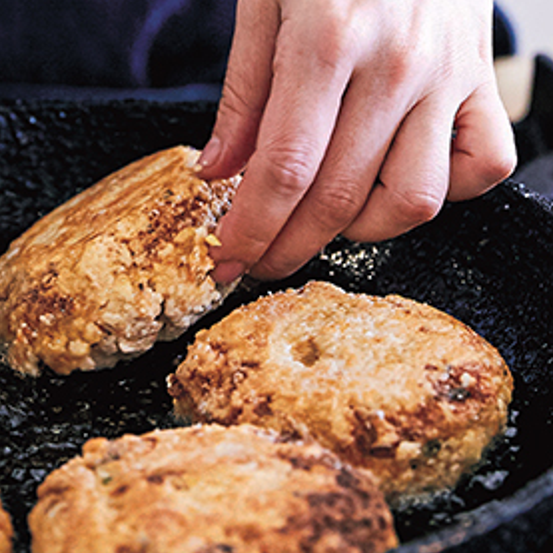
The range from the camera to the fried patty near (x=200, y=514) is 12.4 inches.
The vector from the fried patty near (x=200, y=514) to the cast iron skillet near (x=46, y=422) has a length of 3.5 inches.
